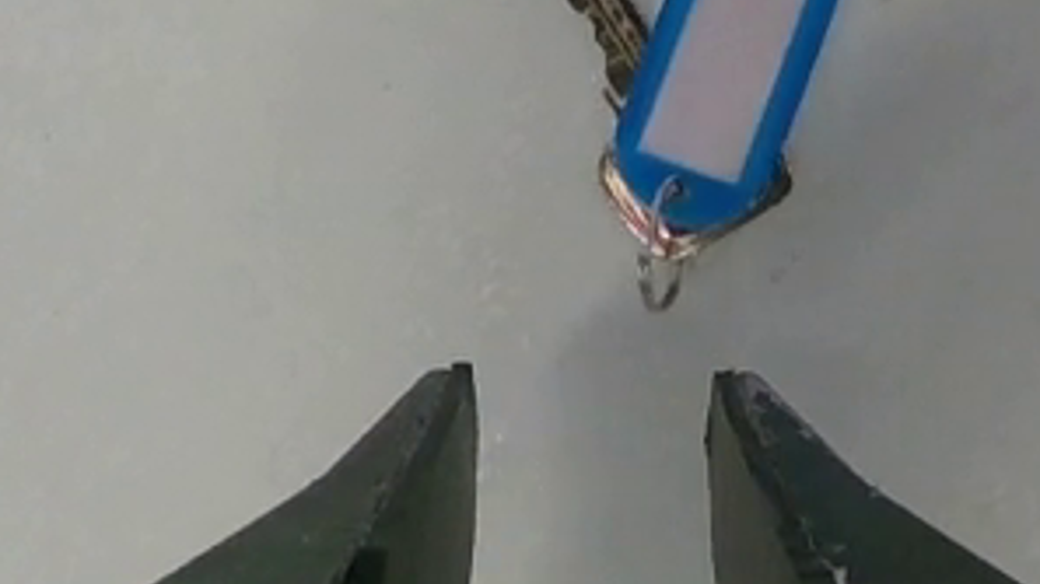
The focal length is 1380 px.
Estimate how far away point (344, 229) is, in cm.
19.6
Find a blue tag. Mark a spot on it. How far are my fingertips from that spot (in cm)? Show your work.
Where the fingertips would meet: at (589, 402), depth ~ 14.9 cm
Blue tag: at (719, 82), depth ~ 18.6 cm
Forward = object depth - fingertip depth = 18.6 - 14.9 = 3.7 cm
Right of the fingertips ~ 1.7 cm
Down from the fingertips ~ -3.9 cm
Distance = sqrt(forward**2 + right**2 + down**2) = sqrt(3.7**2 + 1.7**2 + (-3.9)**2) = 5.6 cm
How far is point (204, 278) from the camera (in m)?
0.20
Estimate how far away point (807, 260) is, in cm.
18.6
